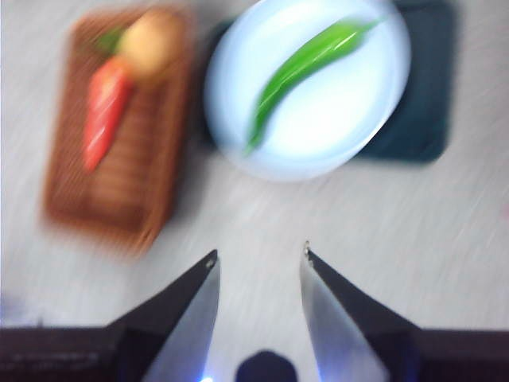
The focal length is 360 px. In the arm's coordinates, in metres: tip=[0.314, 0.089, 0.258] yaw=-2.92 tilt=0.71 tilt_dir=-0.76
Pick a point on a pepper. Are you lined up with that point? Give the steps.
Pepper: pixel (343, 36)
Spot straight below the gripper: (369, 270)
Gap right in the image: about -0.006 m
Gap up in the image: about 0.210 m
Image right, in the arm's axes = (cos(yaw), sin(yaw)) = (cos(-2.92), sin(-2.92)) = (-0.976, -0.220)
Image up, in the arm's axes = (-sin(yaw), cos(yaw)) = (0.220, -0.976)
Move = gap right * image right + gap up * image up = -0.006 * (-0.976, -0.220) + 0.210 * (0.220, -0.976) = (0.052, -0.204) m
Goal = tip + move = (0.314, 0.089) + (0.052, -0.204) = (0.366, -0.115) m
Length of the move = sqrt(0.052^2 + (-0.204)^2) = 0.211 m
Lined up (within 0.02 m)? 0.211 >= 0.02, so no
